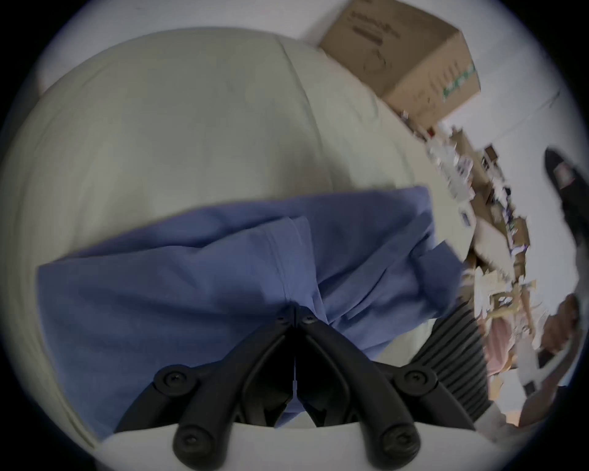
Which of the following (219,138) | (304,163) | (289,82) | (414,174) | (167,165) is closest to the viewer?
(167,165)

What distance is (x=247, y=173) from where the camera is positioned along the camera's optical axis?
0.133 m

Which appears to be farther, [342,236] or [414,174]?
[414,174]

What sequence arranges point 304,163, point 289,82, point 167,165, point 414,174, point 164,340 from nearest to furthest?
point 164,340, point 167,165, point 304,163, point 289,82, point 414,174

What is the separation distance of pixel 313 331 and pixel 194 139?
6.74 inches

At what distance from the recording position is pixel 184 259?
9.8 cm

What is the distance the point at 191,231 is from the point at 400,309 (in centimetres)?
21.8

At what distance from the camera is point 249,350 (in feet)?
0.204

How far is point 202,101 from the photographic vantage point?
5.48 inches

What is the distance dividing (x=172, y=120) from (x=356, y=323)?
0.264 metres

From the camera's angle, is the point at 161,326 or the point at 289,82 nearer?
the point at 161,326

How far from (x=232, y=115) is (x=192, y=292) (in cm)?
17.2

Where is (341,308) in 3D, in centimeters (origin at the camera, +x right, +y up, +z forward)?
(3.9, -6.0, 13.3)

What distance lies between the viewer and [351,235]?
0.513 feet

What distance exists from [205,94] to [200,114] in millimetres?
47

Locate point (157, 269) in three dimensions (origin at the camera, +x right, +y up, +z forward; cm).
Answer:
(-9.0, -2.2, 9.0)

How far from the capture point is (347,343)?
0.212 ft

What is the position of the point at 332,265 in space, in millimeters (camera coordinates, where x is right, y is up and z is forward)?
(32, -25, 143)

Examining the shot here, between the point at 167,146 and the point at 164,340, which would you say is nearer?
the point at 164,340

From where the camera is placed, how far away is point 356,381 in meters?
0.043

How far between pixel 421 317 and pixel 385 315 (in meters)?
0.075

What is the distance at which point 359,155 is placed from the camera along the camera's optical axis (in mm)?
210

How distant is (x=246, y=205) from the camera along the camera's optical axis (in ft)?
0.407
